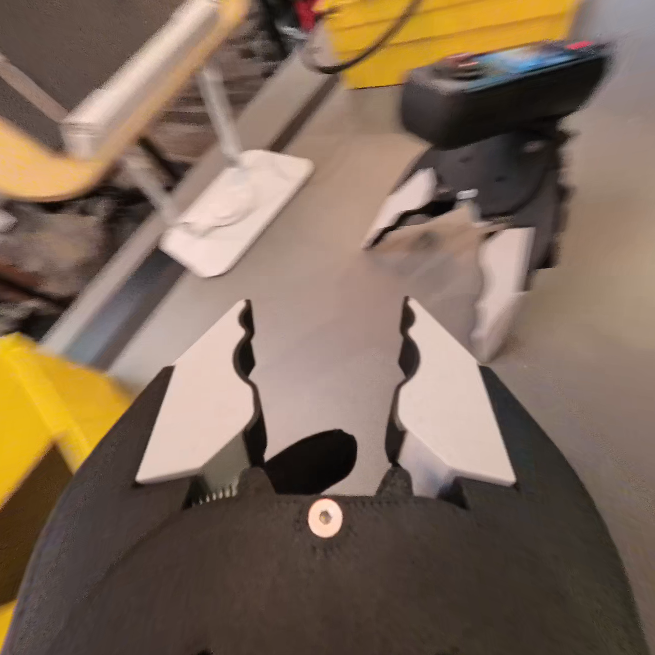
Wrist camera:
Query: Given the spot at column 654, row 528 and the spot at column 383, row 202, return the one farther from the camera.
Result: spot at column 383, row 202
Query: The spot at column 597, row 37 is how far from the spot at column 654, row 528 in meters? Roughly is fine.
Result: 0.51
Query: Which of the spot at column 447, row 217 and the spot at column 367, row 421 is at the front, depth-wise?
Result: spot at column 367, row 421
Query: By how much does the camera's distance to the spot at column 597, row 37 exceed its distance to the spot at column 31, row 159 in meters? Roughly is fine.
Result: 0.10
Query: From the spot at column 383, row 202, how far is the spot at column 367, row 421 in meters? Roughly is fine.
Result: 0.25
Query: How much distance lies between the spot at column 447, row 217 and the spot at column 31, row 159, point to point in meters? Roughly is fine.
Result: 0.38
